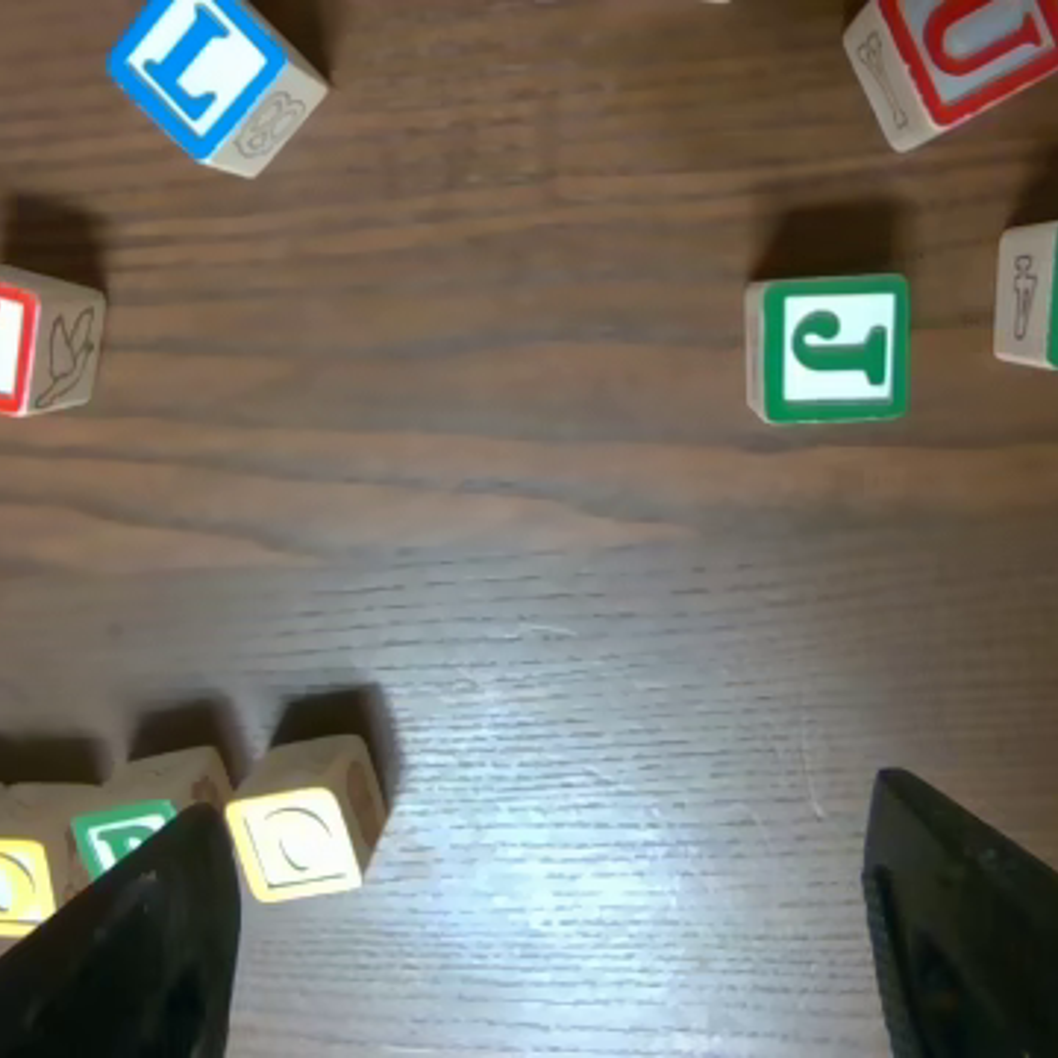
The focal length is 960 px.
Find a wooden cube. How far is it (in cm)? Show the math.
Pixel: (310, 797)
Opposite edges: (293, 744), (321, 894)
Size in pixels = √((321 - 293)² + (894 - 744)²) = 153 px
Physical size ≈ 4.0 cm
Distance from the camera = focal length · physical size / size in pixels = 960 · 4.0 / 153 = 25.1 cm
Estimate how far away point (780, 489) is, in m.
0.240
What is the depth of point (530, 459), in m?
0.244
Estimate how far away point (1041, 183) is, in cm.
21.7
